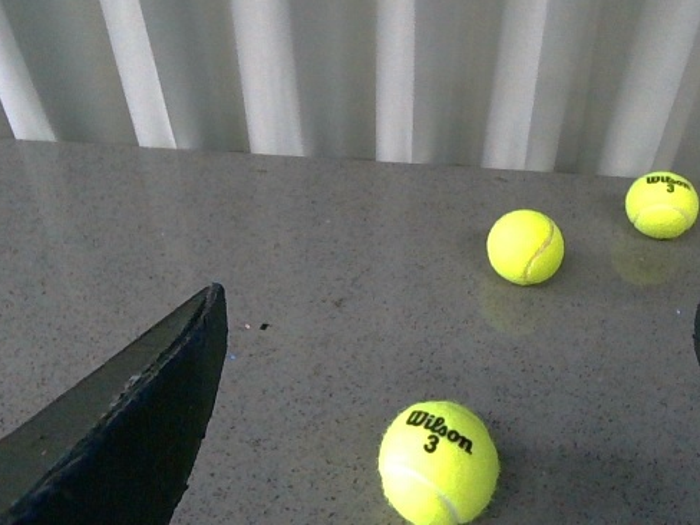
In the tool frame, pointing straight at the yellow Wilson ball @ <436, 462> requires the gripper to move down.
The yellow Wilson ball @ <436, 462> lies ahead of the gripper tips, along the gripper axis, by 11cm.
